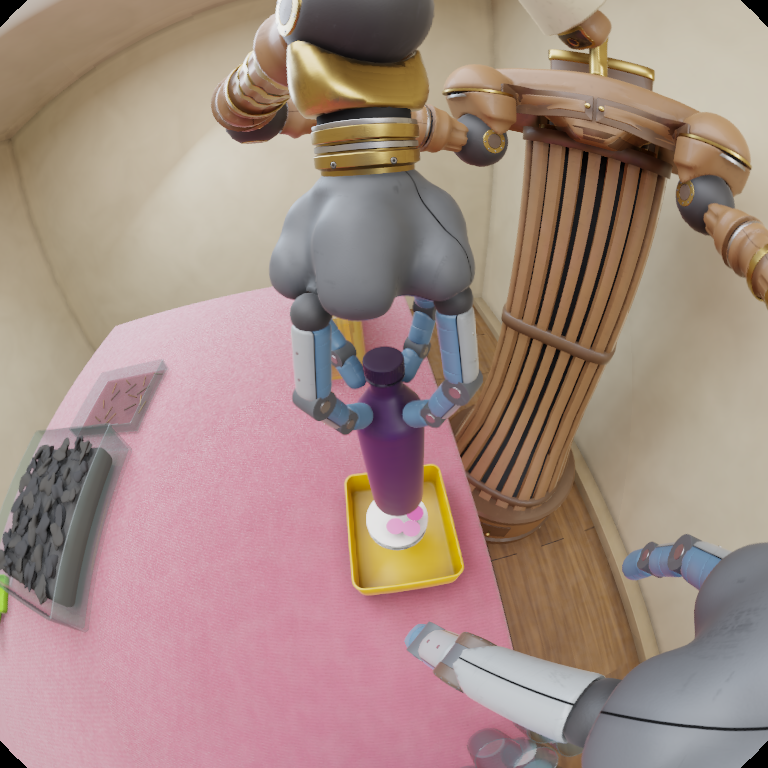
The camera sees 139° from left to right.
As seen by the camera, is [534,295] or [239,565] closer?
[239,565]

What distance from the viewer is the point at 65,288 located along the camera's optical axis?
1.736 metres

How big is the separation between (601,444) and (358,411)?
1.432m

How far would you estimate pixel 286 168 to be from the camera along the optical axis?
1631mm

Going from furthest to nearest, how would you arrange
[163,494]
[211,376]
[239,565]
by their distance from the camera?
[211,376], [163,494], [239,565]

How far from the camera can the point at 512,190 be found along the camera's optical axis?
5.270ft

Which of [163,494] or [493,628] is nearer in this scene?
[493,628]

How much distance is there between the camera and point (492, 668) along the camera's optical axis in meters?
0.069

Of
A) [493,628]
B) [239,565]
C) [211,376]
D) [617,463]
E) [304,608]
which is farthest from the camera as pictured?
[617,463]

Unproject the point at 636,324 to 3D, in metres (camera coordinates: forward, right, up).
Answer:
(0.918, 0.959, 0.226)

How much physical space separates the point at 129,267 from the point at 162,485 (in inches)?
88.26

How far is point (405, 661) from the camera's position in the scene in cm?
37.6

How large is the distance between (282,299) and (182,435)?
0.713m

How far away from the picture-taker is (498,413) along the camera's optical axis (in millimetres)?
1043

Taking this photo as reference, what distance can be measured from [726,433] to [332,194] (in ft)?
3.766

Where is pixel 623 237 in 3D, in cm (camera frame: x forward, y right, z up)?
(51.6, 54.2, 33.1)

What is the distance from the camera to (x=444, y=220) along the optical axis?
14.9cm

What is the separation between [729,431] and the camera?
0.521 meters

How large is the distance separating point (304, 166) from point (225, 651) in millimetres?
2272

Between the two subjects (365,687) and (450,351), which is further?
(365,687)

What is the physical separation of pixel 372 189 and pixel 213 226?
2.284 m

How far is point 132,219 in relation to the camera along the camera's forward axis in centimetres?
158.4

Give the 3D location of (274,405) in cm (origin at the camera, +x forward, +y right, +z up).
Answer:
(81.0, -29.3, -5.7)
